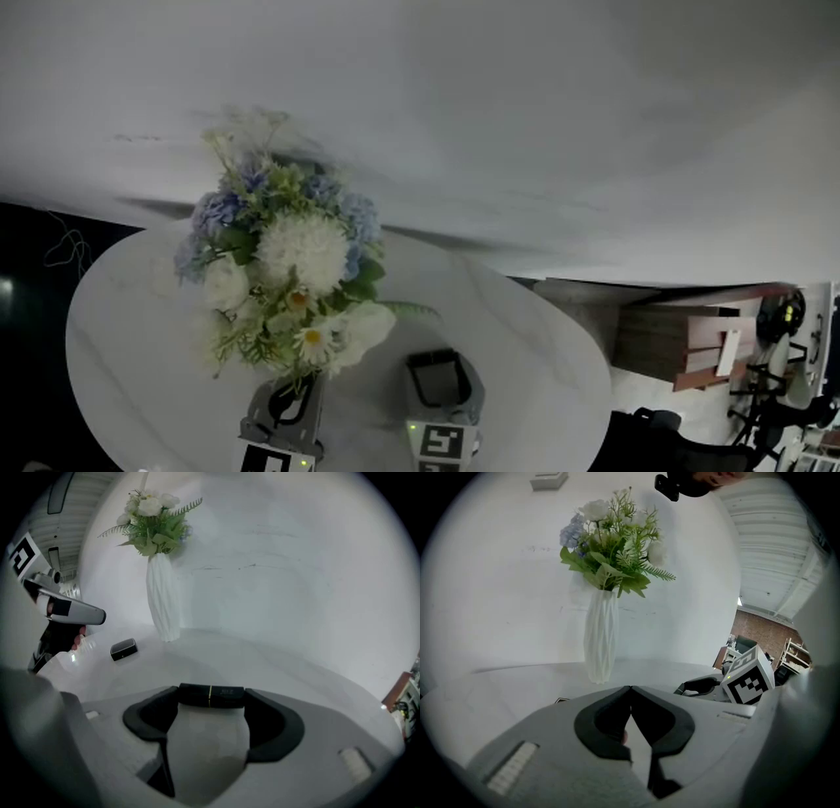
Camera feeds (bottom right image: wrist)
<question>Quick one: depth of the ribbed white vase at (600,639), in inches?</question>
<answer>7.0</answer>
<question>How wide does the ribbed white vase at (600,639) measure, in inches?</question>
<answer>2.5</answer>
